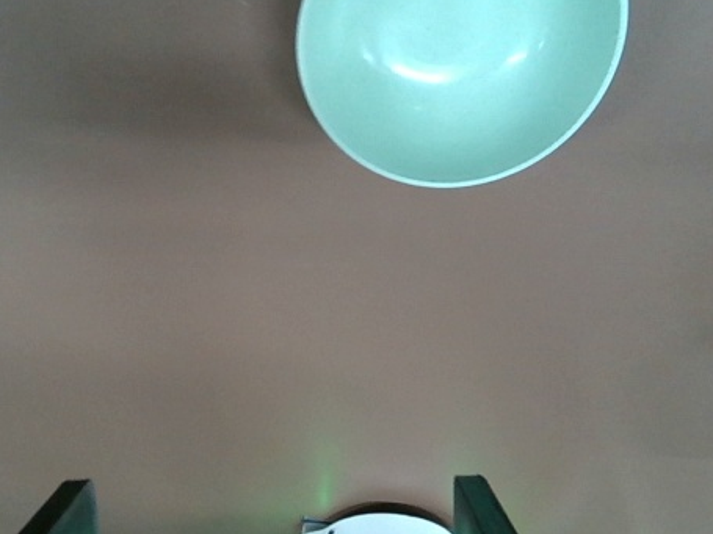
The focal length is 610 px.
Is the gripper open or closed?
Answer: Open
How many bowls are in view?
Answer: One
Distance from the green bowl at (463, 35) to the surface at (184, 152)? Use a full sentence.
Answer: A straight line from the surface at (184, 152) to the green bowl at (463, 35) would be 168mm long.
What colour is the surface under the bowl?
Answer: Brownish grey
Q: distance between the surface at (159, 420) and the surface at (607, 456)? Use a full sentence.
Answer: The Euclidean distance from the surface at (159, 420) to the surface at (607, 456) measures 389mm.
